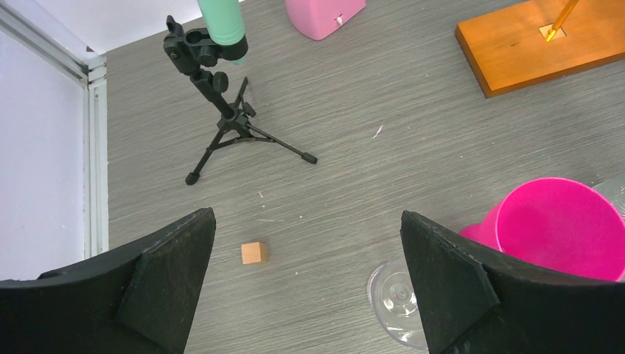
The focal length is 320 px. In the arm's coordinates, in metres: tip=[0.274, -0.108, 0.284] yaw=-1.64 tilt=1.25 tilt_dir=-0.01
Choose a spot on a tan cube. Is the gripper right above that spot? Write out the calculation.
Tan cube: pixel (254, 254)
Spot straight below the gripper: (347, 270)
Gap right in the picture ≈ -0.113 m
Gap up in the picture ≈ 0.018 m
Picture right, in the arm's axes = (cos(yaw), sin(yaw)) = (cos(-1.64), sin(-1.64)) = (-0.069, -0.998)
Picture up, in the arm's axes = (-sin(yaw), cos(yaw)) = (0.998, -0.069)
Move = gap right · picture right + gap up · picture up = -0.113 · (-0.069, -0.998) + 0.018 · (0.998, -0.069) = (0.026, 0.112) m
Target = tip + move = (0.274, -0.108) + (0.026, 0.112) = (0.300, 0.004) m
Distance to move = √(0.026² + 0.112²) = 0.115 m
Lined up (within 0.02 m)? 0.115 ≥ 0.02, so no
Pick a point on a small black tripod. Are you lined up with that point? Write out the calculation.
Small black tripod: pixel (191, 49)
Spot straight below the gripper: (347, 270)
Gap right in the picture ≈ -0.118 m
Gap up in the picture ≈ 0.175 m
Picture right, in the arm's axes = (cos(yaw), sin(yaw)) = (cos(-1.64), sin(-1.64)) = (-0.069, -0.998)
Picture up, in the arm's axes = (-sin(yaw), cos(yaw)) = (0.998, -0.069)
Move = gap right · picture right + gap up · picture up = -0.118 · (-0.069, -0.998) + 0.175 · (0.998, -0.069) = (0.183, 0.106) m
Target = tip + move = (0.274, -0.108) + (0.183, 0.106) = (0.457, -0.002) m
Distance to move = √(0.183² + 0.106²) = 0.211 m
Lined up (within 0.02 m)? 0.211 ≥ 0.02, so no
